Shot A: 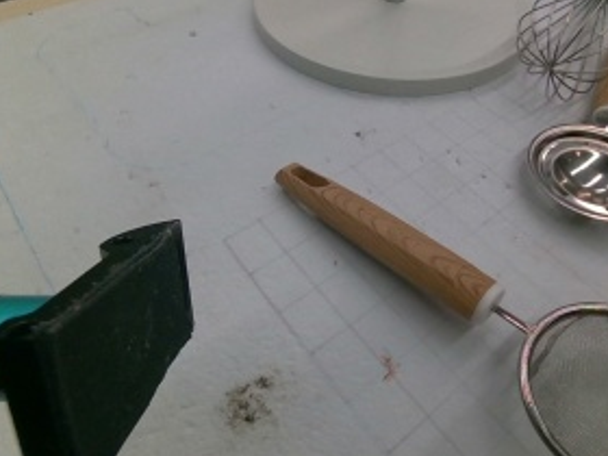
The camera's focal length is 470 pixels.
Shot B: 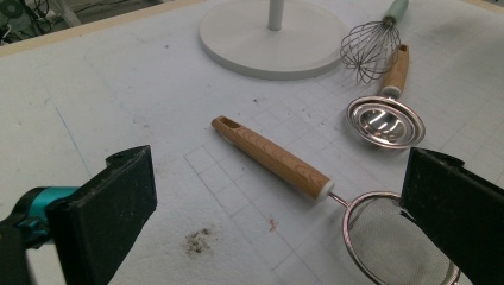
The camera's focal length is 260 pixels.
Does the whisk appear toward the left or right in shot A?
Right.
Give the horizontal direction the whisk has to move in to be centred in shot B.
Left.
